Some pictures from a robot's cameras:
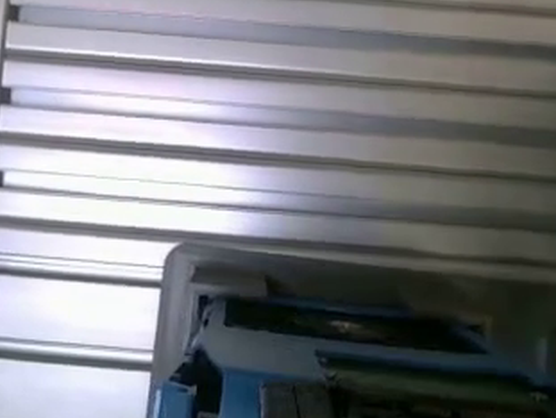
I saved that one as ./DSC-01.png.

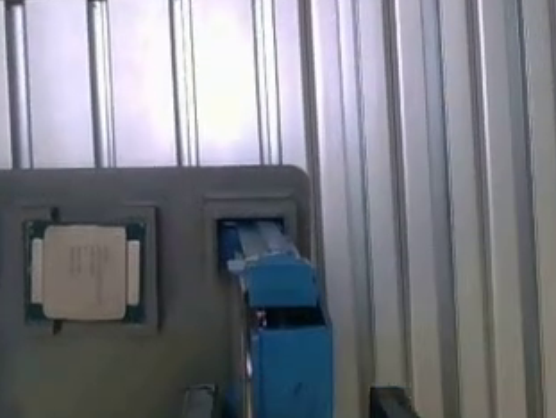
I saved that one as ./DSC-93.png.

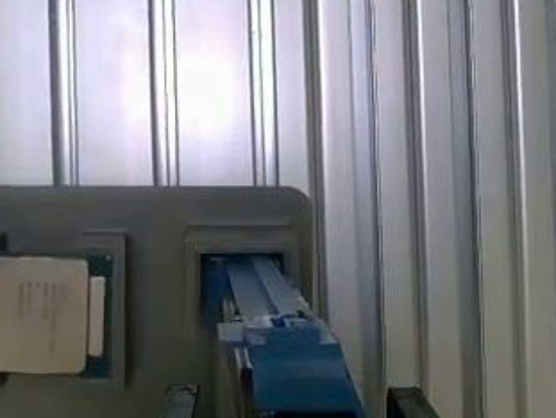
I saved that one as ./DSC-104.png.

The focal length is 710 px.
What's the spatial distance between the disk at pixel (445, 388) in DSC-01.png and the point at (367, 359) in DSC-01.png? 0.028 m or so.
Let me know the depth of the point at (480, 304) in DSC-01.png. About 0.333 m.
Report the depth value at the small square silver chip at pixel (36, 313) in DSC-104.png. Approximately 0.248 m.
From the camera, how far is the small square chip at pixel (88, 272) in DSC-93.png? 0.307 m from the camera.
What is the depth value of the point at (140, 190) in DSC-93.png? Maybe 0.320 m.
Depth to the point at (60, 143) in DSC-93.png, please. It's 0.326 m away.
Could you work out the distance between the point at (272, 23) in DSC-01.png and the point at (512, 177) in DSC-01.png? About 0.133 m.
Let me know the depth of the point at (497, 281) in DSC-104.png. That's 0.288 m.
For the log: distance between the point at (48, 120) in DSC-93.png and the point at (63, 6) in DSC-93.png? It's about 0.055 m.
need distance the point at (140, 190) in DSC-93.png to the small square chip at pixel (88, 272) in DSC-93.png About 0.043 m.
